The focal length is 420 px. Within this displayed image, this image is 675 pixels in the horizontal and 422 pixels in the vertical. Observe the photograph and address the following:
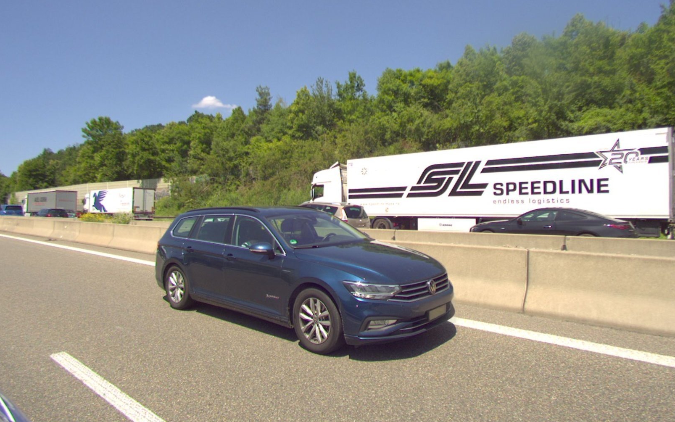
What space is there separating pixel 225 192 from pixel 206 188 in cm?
671

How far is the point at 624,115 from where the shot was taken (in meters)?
27.3

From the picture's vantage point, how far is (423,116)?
41115 mm

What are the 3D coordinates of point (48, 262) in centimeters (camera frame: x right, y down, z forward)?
(-797, 136, 1156)

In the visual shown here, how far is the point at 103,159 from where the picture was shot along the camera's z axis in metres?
74.8

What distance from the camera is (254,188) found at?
58856 mm

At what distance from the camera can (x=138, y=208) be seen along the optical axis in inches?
1837

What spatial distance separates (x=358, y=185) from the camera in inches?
858

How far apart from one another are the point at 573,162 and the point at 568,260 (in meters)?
11.7

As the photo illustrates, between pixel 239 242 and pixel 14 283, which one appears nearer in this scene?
pixel 239 242

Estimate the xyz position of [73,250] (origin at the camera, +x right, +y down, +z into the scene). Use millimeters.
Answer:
(-9176, 1326, 14591)

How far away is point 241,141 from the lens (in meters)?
60.5

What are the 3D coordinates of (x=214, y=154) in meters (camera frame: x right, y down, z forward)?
(-19.09, -8.46, 64.81)

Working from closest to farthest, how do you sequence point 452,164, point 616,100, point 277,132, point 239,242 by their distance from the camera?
point 239,242 < point 452,164 < point 616,100 < point 277,132

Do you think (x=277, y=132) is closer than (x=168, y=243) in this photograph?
No

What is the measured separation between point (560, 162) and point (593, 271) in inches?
467

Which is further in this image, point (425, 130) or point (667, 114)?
point (425, 130)

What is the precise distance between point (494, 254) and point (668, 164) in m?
11.5

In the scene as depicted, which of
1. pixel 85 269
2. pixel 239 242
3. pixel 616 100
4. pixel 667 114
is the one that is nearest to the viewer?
pixel 239 242

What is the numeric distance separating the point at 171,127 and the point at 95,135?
1374cm

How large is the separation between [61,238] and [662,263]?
20.6 meters

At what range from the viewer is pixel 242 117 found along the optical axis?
67908 mm

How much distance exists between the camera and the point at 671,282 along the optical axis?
4.64 metres
